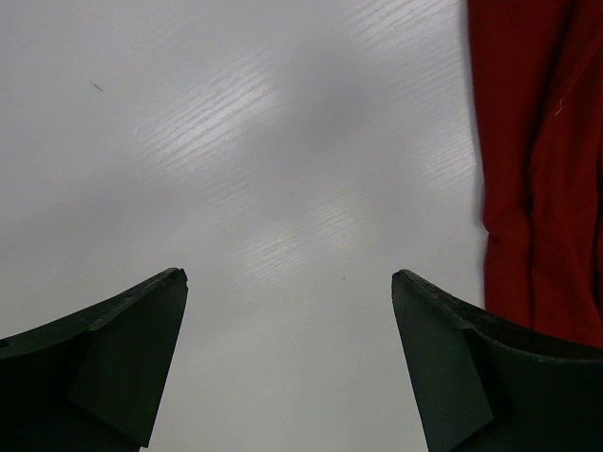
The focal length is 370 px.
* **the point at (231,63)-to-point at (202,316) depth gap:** 67 millimetres.
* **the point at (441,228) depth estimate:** 295 millimetres.
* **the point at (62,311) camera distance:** 314 millimetres.
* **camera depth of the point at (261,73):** 254 millimetres.
